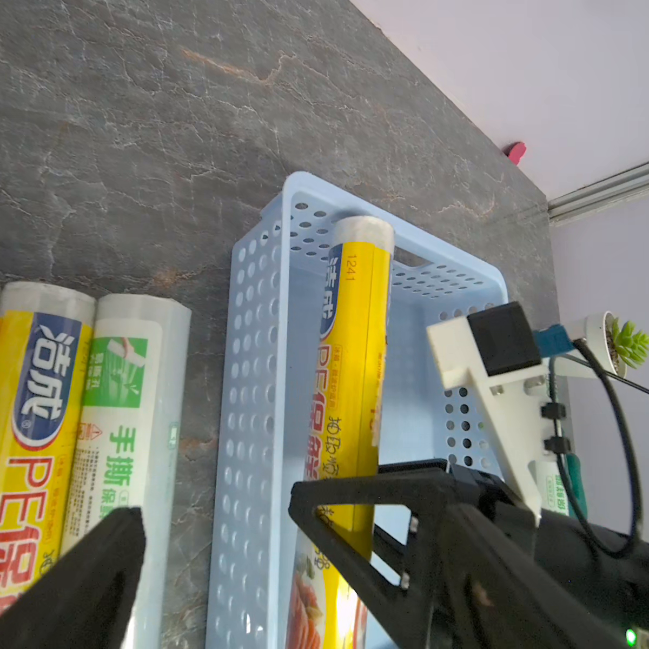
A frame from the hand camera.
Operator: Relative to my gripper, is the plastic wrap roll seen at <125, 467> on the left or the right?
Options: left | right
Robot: left
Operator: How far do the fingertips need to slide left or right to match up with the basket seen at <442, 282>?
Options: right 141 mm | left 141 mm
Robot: right 141 mm
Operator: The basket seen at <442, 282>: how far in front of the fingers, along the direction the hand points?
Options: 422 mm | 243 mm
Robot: 243 mm
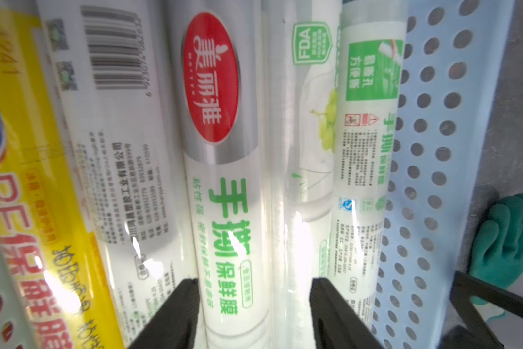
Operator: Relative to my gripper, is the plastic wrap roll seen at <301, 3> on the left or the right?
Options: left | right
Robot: right
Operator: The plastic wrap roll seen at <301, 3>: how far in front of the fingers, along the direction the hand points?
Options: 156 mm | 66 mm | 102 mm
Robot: 66 mm
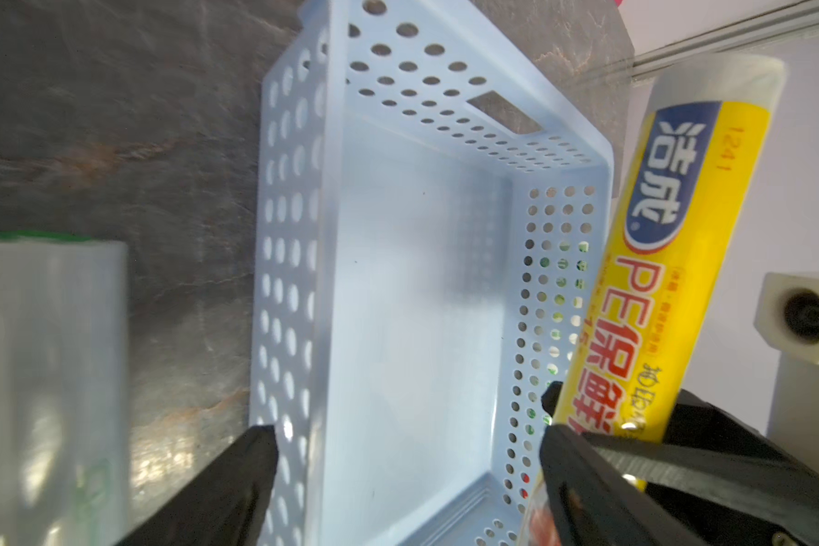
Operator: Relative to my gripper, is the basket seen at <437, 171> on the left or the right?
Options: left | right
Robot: right
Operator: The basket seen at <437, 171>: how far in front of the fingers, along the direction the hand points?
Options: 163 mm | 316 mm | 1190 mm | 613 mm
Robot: 163 mm
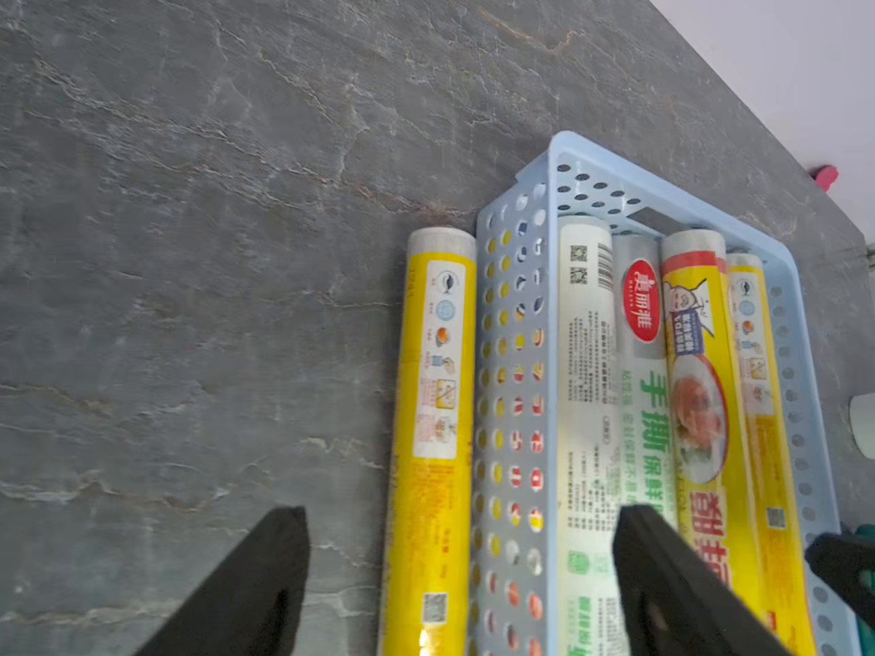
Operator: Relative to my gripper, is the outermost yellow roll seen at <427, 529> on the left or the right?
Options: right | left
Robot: left
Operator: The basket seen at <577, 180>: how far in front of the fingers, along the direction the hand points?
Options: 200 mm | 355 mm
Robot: 200 mm
